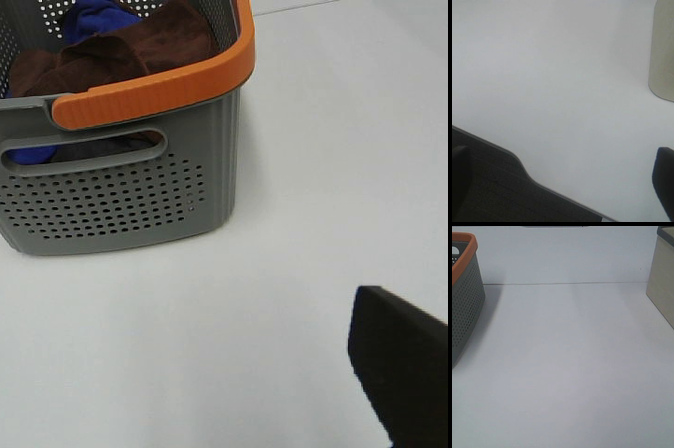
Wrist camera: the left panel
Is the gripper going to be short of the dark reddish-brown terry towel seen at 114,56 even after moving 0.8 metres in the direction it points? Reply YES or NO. NO
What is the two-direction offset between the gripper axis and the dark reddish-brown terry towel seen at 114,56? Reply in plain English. The horizontal and vertical correction to target the dark reddish-brown terry towel seen at 114,56 is 0.051 metres left and 0.044 metres up.
